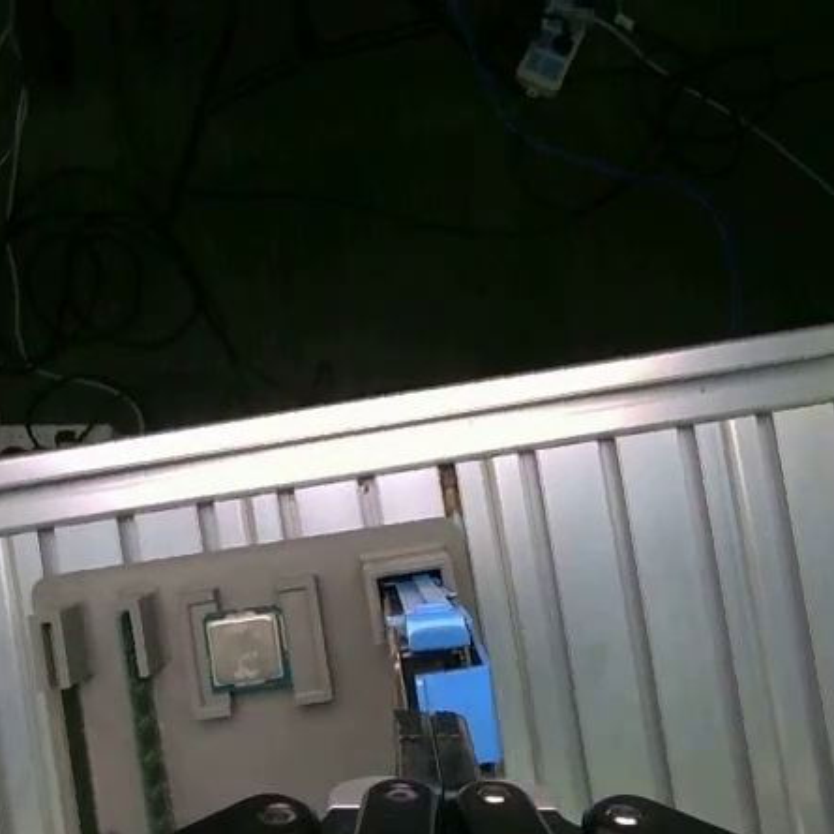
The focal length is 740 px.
Is the processor chip at (244, 641) small enough across to fit a 20 mm opening?
Answer:
Nope.
Along the viewing direction, how far away is the processor chip at (244, 641)? (Unit: mm)
Answer:
340 mm.
